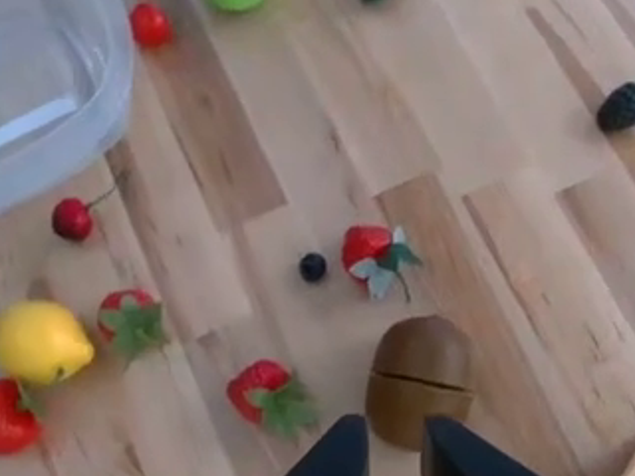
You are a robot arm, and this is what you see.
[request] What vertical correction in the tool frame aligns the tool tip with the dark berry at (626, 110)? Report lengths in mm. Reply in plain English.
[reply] The gripper's vertical error to the dark berry at (626, 110), expressed in its own frame, is 46 mm up.
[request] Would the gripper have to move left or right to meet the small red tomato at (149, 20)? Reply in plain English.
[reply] To grasp the small red tomato at (149, 20), the jaws have to slide left.
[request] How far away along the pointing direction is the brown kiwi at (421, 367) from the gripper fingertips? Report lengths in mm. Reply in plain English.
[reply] The forward offset of the brown kiwi at (421, 367) from the gripper's fingertips along the gripper's axis is 177 mm.
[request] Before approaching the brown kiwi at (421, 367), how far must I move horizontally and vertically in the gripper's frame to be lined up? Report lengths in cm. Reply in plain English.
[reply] The sideways and vertical offset from the gripper's axis to the brown kiwi at (421, 367) is 2.8 cm to the right and 6.4 cm down.
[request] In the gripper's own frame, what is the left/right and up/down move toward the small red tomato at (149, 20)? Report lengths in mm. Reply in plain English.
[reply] The sideways and vertical offset from the gripper's axis to the small red tomato at (149, 20) is 124 mm to the left and 96 mm up.
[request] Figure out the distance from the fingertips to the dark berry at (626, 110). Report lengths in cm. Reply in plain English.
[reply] The dark berry at (626, 110) sits 31.8 cm from the gripper's fingertips.
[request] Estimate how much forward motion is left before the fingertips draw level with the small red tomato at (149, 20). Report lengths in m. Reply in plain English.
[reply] The forward offset of the small red tomato at (149, 20) from the gripper's fingertips along the gripper's axis is 0.330 m.
